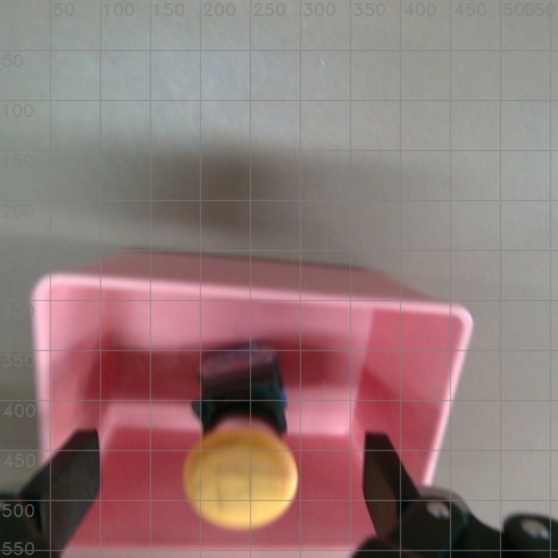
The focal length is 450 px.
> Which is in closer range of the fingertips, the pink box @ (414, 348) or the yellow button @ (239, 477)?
The yellow button is nearest.
